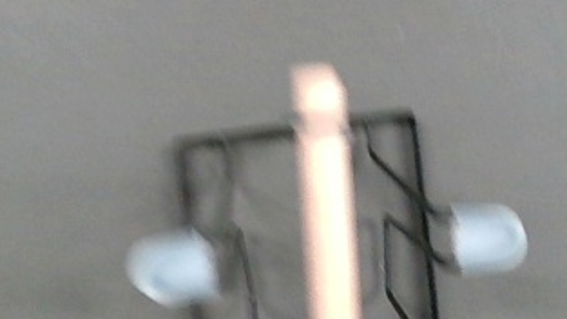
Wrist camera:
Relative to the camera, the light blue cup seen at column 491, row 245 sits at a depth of 39.7 centimeters.
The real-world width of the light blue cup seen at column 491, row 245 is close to 4.4 centimeters.
